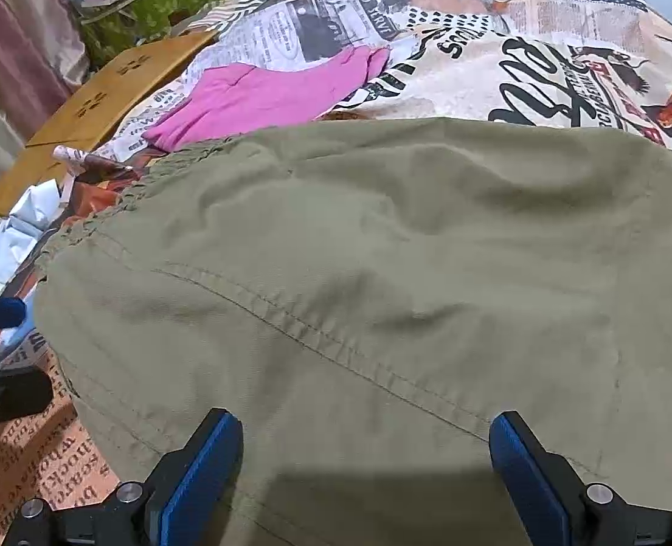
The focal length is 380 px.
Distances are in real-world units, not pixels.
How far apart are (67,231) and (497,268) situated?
0.764 feet

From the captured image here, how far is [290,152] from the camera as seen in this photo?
0.695 feet

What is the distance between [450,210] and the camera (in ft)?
0.60

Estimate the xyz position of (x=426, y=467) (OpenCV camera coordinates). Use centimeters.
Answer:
(2.6, 5.6, 9.6)

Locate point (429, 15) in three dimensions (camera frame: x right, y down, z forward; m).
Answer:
(0.125, -0.382, 0.444)

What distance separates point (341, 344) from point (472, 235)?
0.10m

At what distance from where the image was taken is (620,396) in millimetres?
118

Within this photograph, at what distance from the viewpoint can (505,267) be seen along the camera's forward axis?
161 millimetres

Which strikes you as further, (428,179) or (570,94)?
(570,94)

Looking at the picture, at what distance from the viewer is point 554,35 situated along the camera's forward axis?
0.36 metres

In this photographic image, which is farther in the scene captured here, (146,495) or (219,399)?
(219,399)

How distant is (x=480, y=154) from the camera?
0.20 meters

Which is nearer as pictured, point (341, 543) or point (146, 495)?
point (146, 495)

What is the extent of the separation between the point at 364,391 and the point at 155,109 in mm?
482

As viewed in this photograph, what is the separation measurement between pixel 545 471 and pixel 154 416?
0.12 metres

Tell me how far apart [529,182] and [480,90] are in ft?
0.30

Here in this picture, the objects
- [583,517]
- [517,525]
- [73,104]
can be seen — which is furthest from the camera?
[73,104]

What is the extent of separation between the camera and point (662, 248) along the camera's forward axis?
0.16 m

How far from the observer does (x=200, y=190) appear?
0.19 metres

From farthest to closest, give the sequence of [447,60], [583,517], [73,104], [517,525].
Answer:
[73,104], [447,60], [517,525], [583,517]

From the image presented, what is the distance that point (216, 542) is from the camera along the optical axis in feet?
0.28

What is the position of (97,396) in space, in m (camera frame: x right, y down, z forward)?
(-0.088, 0.041, 0.111)

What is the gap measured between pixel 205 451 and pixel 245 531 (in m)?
0.03
